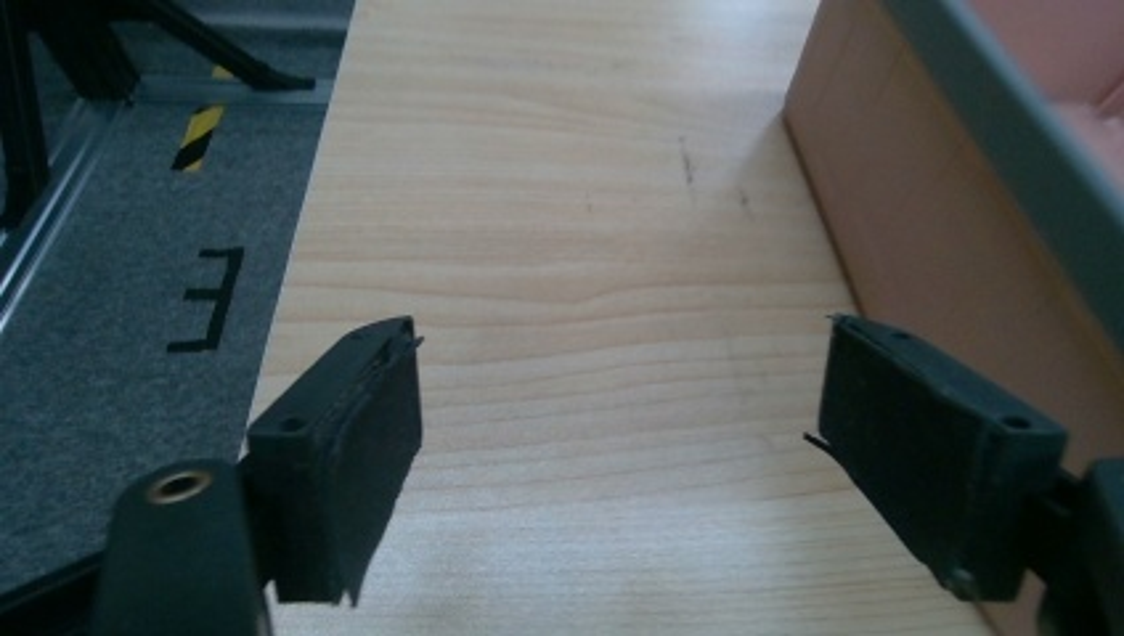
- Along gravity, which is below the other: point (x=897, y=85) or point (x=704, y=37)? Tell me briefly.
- Point (x=704, y=37) is lower.
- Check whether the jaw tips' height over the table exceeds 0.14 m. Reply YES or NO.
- NO
